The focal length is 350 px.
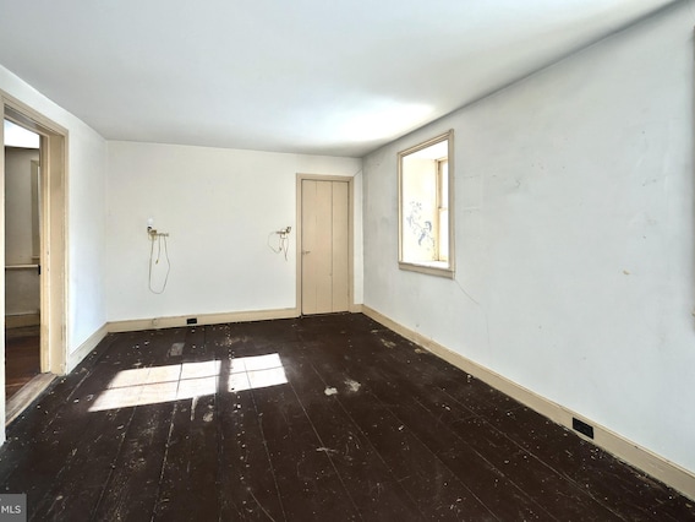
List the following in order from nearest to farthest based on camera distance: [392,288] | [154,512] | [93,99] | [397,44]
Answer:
[154,512], [397,44], [93,99], [392,288]

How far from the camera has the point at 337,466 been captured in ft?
6.19

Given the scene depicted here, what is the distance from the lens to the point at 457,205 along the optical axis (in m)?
3.31

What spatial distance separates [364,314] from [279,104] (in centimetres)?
330

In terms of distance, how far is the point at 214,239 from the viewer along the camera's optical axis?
460cm

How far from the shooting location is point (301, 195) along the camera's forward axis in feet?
16.6

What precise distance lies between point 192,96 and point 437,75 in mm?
1913

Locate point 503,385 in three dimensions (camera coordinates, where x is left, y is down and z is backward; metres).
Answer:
(-1.23, 0.98, -2.80)

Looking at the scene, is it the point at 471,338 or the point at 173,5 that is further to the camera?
the point at 471,338

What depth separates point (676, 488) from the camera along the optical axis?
5.84ft

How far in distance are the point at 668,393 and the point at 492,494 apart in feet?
3.42

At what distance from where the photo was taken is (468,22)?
187cm

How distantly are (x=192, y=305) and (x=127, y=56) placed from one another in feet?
10.3

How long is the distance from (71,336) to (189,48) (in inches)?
108

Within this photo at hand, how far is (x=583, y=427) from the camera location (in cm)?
223

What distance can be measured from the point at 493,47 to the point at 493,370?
235 cm

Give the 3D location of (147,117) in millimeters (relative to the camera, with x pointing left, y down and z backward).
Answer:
(1932, -1383, -3264)

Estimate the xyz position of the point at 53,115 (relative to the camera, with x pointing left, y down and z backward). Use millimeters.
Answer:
(2498, -1228, -2838)

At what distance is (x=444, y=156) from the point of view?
416 centimetres

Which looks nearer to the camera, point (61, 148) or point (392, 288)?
point (61, 148)

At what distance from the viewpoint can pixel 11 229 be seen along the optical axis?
4.35 m

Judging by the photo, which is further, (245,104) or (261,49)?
(245,104)

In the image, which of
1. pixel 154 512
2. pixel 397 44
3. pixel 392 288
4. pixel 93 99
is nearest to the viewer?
pixel 154 512
